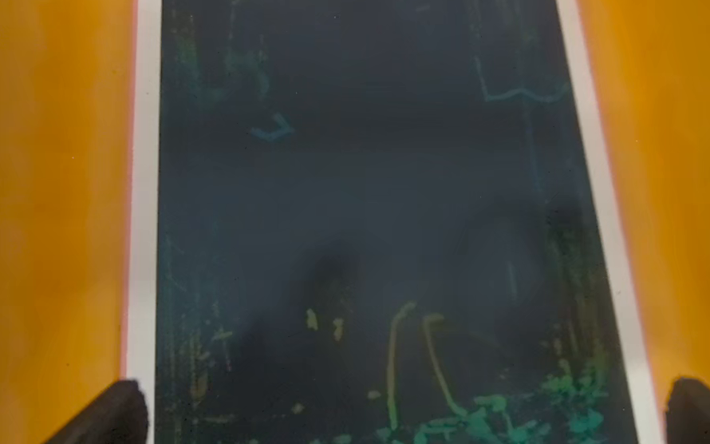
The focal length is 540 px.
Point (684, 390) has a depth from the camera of 9.2 cm.
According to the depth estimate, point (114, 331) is 19.6 cm from the camera.
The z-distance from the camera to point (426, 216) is 20.5 cm.
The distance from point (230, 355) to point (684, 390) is 14.3 cm.
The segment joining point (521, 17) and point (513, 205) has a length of 7.5 cm.
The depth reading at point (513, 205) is 20.6 cm.
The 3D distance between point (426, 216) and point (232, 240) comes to 7.0 cm.
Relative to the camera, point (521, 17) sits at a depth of 21.1 cm.
